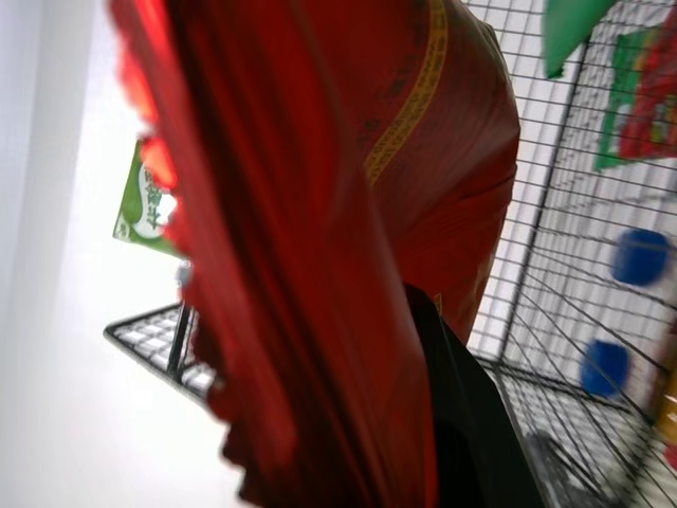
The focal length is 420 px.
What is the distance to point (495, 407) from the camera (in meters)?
0.067

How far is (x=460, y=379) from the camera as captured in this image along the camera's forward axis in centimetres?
6.8

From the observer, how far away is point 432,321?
0.076 metres

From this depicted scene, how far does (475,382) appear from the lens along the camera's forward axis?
0.228 ft

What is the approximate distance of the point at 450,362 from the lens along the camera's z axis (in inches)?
2.72

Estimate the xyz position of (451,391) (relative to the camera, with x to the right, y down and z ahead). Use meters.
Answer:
(0.018, 0.021, 0.066)

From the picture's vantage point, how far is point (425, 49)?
7.5cm

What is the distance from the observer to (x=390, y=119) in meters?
0.076

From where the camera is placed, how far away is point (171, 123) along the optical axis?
0.179 feet

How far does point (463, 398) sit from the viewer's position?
0.213 feet
